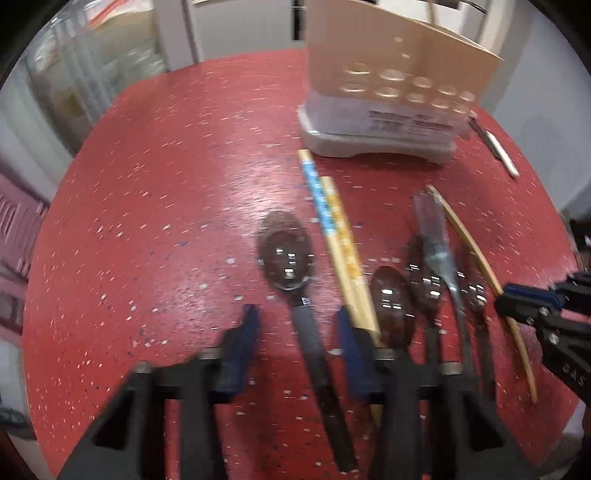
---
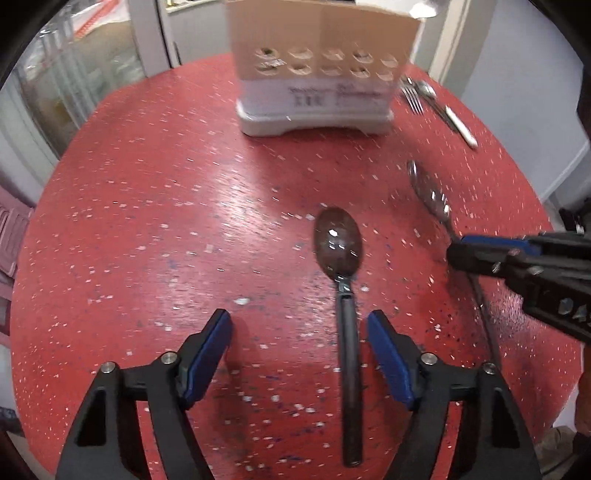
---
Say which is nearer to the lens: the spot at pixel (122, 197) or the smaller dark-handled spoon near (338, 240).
The smaller dark-handled spoon near (338, 240) is closer to the camera.
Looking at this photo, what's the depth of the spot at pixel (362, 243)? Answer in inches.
The spot at pixel (362, 243) sits about 5.7 inches away.
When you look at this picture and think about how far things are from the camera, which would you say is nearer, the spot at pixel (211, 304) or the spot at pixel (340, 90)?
The spot at pixel (211, 304), I think.
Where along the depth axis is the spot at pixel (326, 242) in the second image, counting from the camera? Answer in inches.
Roughly 5.4 inches from the viewpoint.
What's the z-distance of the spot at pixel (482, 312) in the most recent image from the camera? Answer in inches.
It's roughly 4.9 inches from the lens.
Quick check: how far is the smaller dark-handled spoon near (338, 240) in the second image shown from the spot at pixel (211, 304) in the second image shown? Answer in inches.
About 3.4 inches.
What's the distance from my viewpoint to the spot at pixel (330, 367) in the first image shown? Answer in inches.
The spot at pixel (330, 367) in the first image shown sits about 4.8 inches away.
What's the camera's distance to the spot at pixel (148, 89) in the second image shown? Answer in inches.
It's 11.2 inches away.
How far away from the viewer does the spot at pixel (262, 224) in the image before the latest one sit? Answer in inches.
6.4 inches or so.
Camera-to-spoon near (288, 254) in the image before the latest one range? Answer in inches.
That's 5.6 inches.
